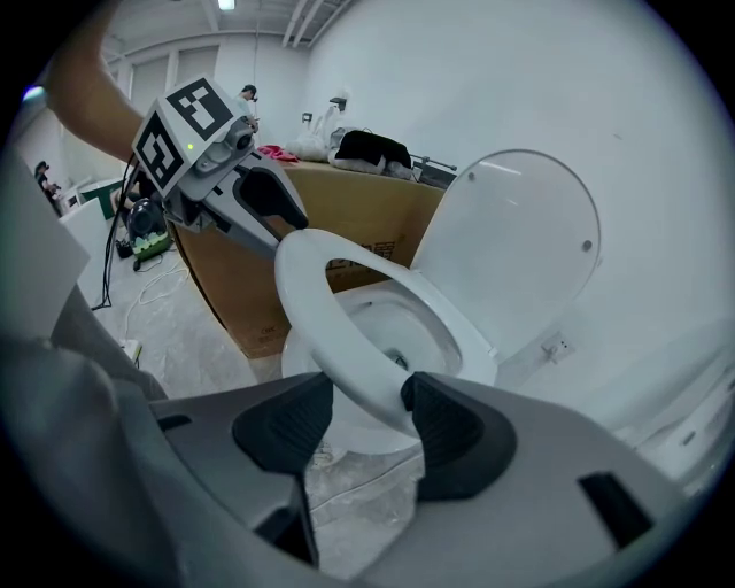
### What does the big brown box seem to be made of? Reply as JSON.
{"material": "cardboard"}

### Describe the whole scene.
Seen through a fisheye lens, two grippers are at a white toilet in a pale room with a concrete-looking floor. A large brown box stands behind the toilet, with soft items and other things on top. People and cables can be seen further back on the left.

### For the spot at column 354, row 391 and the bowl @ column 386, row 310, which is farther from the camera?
the bowl @ column 386, row 310

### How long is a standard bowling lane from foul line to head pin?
It is 60 feet, or about 18.3 metres, from the foul line to the head pin.

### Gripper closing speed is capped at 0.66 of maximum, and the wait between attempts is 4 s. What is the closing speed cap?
The closing speed is capped at 0.66 of maximum.

